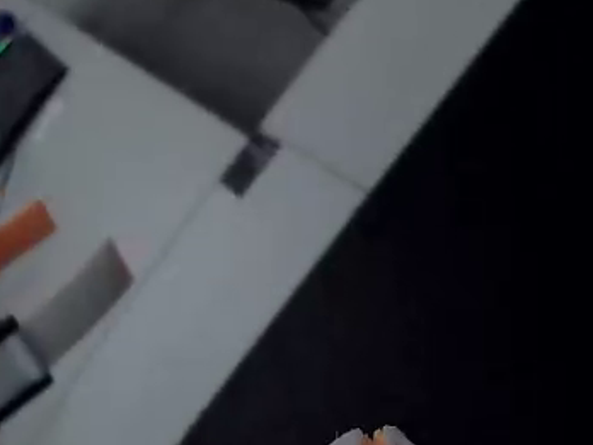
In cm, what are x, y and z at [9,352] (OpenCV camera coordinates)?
(-7.6, 3.3, 23.6)

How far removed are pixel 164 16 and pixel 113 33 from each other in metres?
0.452

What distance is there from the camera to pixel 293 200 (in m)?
0.604

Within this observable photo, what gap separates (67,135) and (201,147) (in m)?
0.348

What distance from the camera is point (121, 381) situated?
634 mm

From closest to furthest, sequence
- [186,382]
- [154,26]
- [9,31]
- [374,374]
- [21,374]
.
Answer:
[21,374]
[374,374]
[186,382]
[9,31]
[154,26]

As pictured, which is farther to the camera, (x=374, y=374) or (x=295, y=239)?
(x=295, y=239)

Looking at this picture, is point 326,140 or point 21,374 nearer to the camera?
point 21,374

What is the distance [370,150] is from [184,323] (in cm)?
16.7

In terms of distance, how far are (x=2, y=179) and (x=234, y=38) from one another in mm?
1825

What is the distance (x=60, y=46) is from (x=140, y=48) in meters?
2.226

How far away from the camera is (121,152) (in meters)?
0.877

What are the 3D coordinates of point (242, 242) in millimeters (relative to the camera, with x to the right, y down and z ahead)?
(-35, 13, 618)

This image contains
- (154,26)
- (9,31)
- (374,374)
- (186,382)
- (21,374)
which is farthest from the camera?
(154,26)

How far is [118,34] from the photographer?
3.762 metres

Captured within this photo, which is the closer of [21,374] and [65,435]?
[21,374]

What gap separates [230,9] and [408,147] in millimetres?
2612

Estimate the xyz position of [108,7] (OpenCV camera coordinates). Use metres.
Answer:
(-0.870, -0.994, 4.122)

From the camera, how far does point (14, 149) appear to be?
46.84 inches

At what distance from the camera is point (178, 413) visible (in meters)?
0.560

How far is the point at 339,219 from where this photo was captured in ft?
1.821

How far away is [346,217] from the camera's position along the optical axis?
55.0cm

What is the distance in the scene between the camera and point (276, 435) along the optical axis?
475 mm
